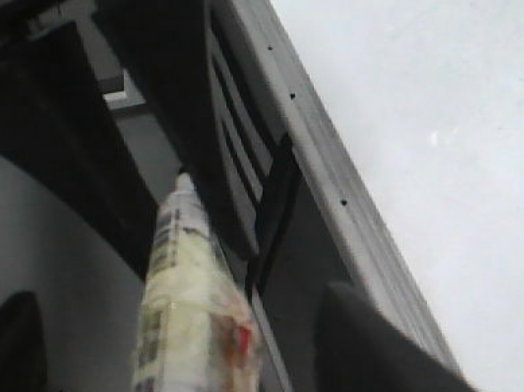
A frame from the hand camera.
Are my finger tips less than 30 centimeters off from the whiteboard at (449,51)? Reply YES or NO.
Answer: YES
